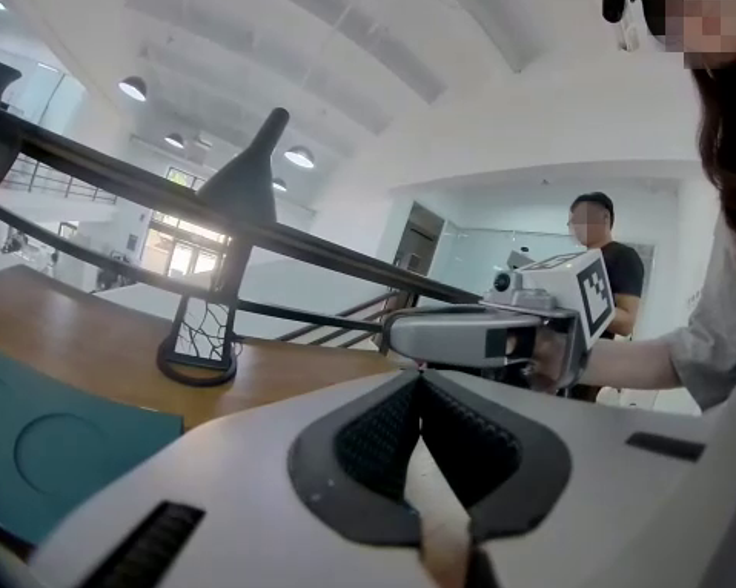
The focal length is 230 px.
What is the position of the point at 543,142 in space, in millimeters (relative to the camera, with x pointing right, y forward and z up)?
(1359, 1256, 1191)

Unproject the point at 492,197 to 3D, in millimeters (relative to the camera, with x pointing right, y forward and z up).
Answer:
(2012, 3207, 1569)

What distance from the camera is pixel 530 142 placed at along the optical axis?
1.35 metres

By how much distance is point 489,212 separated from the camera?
3399 mm

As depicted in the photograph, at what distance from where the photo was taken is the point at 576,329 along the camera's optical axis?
120 mm

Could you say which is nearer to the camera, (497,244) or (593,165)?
(593,165)

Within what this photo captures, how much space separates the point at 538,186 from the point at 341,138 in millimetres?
3870

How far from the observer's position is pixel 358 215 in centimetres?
398.5

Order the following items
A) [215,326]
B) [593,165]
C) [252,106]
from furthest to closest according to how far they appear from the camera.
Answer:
[252,106] > [593,165] > [215,326]

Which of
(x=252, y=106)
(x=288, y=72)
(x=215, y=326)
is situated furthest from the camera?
(x=252, y=106)

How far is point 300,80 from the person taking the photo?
2852mm

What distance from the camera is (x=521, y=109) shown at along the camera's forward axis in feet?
4.70

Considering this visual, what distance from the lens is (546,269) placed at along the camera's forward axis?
147 mm

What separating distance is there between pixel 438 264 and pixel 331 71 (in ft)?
12.41

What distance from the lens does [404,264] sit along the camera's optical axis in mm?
2537

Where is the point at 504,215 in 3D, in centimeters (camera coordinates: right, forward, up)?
(219.5, 317.6, 124.3)

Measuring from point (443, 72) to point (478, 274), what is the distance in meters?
3.14

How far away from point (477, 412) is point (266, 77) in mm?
4871

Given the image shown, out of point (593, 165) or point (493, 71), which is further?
point (493, 71)

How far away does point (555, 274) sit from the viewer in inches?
5.34

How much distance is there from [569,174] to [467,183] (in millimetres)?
1050

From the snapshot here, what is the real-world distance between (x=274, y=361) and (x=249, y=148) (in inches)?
16.71

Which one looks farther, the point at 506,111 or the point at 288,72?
the point at 288,72
